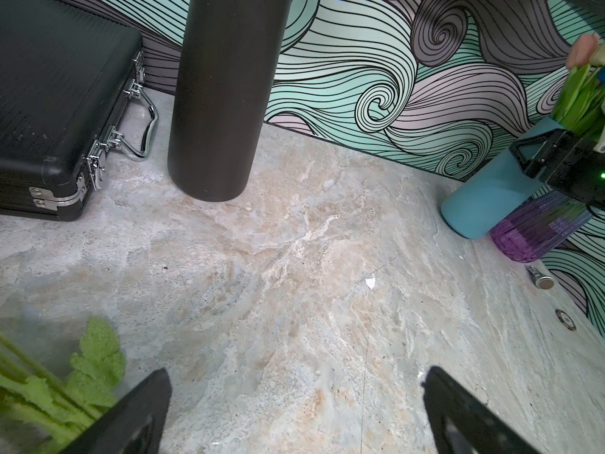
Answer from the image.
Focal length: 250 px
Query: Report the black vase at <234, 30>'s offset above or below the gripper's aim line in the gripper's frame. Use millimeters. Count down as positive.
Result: -130
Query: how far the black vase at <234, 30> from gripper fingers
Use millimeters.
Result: 233
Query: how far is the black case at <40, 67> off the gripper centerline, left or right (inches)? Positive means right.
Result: -10.2
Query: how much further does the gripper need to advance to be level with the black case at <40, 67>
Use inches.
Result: 9.4
